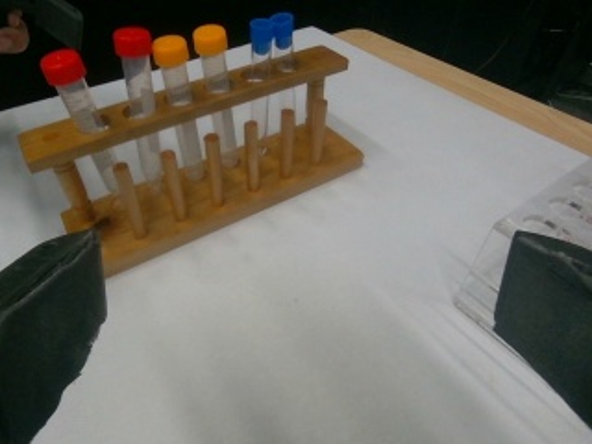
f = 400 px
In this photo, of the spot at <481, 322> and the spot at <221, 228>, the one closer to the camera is the spot at <481, 322>.
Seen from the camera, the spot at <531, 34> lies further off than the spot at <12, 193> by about 1.046 m.
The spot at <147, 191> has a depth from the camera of 0.307 m.
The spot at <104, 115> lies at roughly 0.250 m from the camera.
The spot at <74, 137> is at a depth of 0.231 m.
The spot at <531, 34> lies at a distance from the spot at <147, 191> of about 1.492 m.
